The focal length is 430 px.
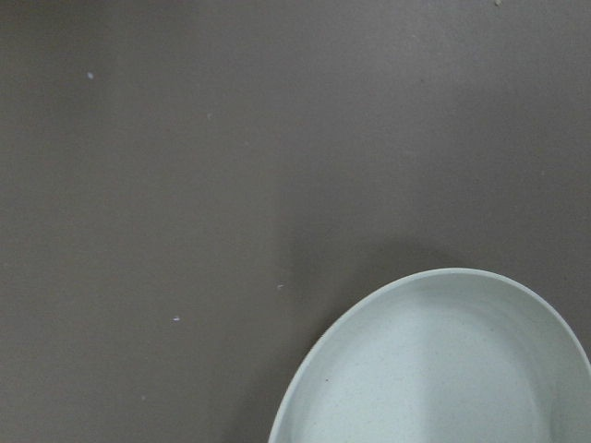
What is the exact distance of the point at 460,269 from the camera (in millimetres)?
230

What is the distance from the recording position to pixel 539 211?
0.850 feet

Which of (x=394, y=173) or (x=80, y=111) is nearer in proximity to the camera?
(x=80, y=111)

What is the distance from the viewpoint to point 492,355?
0.793ft

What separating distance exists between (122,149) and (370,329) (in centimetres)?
14.9

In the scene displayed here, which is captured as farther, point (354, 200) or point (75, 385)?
point (354, 200)

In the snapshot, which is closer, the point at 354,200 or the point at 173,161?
the point at 173,161

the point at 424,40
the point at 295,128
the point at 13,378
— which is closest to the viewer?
the point at 13,378

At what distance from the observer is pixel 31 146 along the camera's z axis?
0.185m

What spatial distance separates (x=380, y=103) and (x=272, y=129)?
0.063m

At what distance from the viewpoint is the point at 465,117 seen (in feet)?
0.812

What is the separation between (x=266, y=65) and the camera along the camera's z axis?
0.708 feet

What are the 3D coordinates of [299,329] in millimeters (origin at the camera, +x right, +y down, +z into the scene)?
(2, 53, 213)

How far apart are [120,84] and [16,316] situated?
0.362 feet

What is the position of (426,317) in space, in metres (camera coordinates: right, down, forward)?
(0.070, 0.050, 0.230)

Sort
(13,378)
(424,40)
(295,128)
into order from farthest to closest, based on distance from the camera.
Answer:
(424,40) > (295,128) > (13,378)

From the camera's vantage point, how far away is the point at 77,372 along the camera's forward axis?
0.185 meters

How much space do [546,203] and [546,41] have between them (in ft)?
0.335

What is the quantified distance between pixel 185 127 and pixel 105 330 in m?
0.099

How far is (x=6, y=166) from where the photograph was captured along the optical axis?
181mm

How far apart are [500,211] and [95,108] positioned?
0.729 feet

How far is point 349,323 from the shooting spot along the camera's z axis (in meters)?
0.216

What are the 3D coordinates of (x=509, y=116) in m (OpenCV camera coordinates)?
(0.127, -0.064, 0.256)
